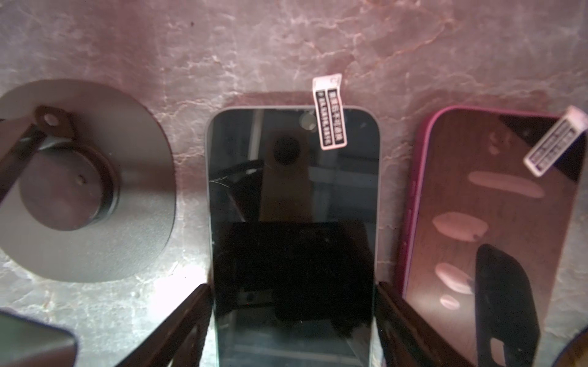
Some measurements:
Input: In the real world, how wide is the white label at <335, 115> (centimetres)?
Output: 1.1
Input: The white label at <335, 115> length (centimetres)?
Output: 3.2
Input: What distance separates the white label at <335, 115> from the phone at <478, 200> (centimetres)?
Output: 7.1
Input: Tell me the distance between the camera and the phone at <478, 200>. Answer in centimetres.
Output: 8.8
